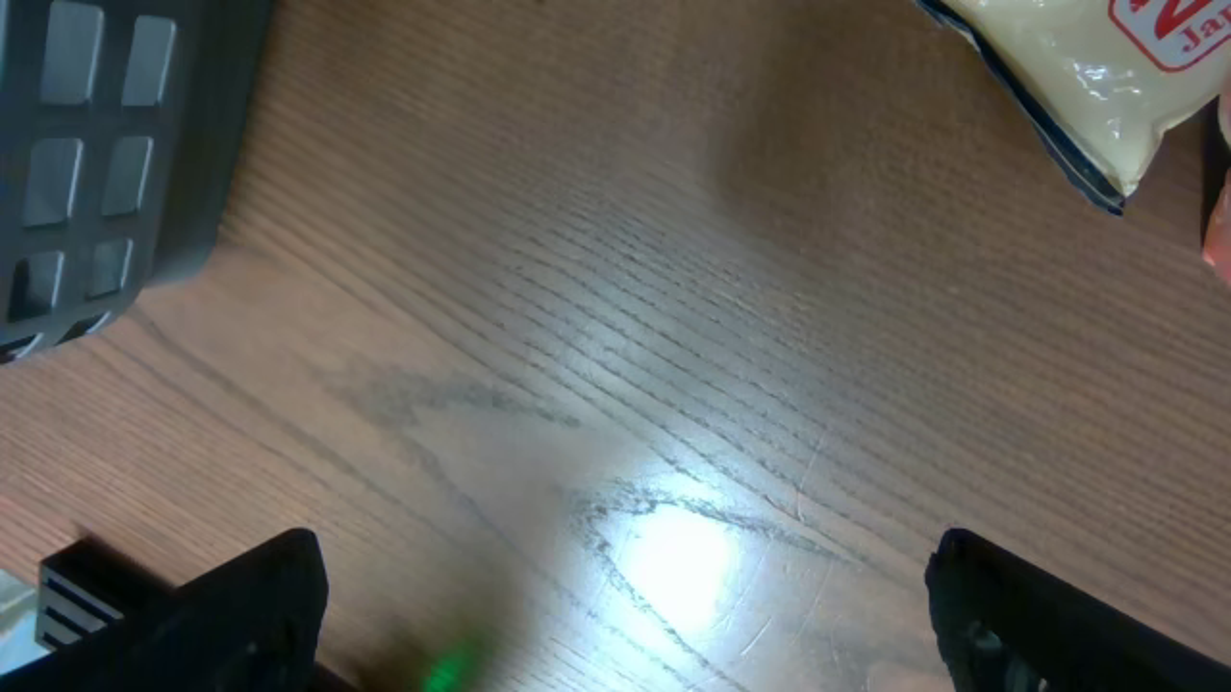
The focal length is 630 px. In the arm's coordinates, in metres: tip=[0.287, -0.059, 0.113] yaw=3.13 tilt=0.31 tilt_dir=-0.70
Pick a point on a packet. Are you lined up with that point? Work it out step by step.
Packet: pixel (1112, 66)
Where the gripper would land: (706, 353)
Offset right in the image ≈ 0.088 m
Offset up in the image ≈ 0.082 m
Image right, in the arm's axes = (cos(yaw), sin(yaw)) = (cos(3.13), sin(3.13)) = (-1.000, 0.012)
Image up, in the arm's axes = (-sin(yaw), cos(yaw)) = (-0.012, -1.000)
Move = offset right × image right + offset up × image up = 0.088 × (-1.000, 0.012) + 0.082 × (-0.012, -1.000) = (-0.089, -0.081) m
Target = tip + move = (0.287, -0.059) + (-0.089, -0.081) = (0.198, -0.140) m
Length of the move = √((-0.089)² + (-0.081)²) = 0.120 m
Lined up (within 0.02 m)? 0.120 ≥ 0.02, so no
